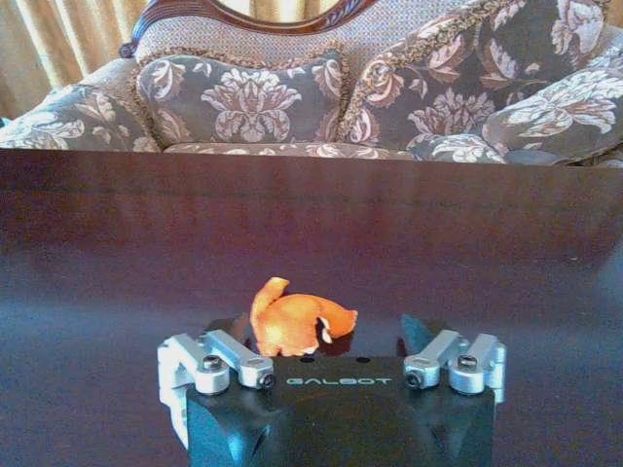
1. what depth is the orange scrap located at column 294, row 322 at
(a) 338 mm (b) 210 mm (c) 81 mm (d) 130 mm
b
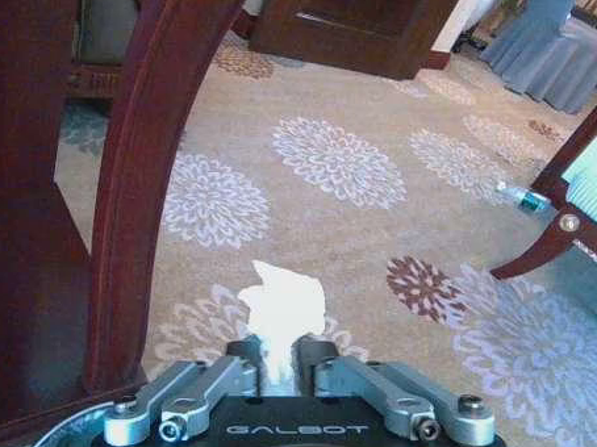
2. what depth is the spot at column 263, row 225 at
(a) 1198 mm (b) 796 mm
a
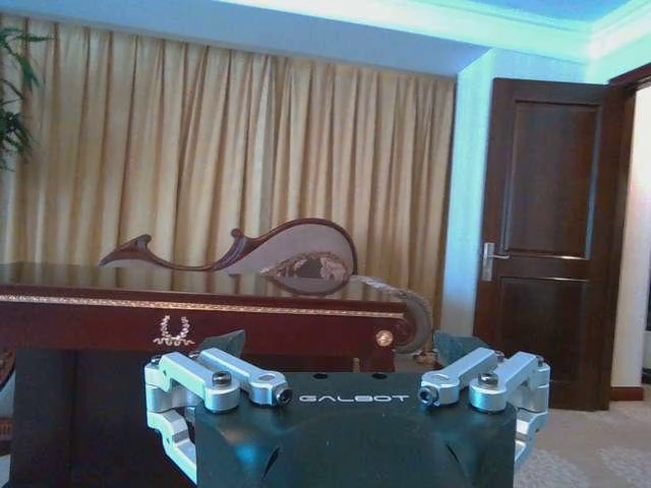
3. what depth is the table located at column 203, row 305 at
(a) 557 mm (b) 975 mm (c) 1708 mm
b
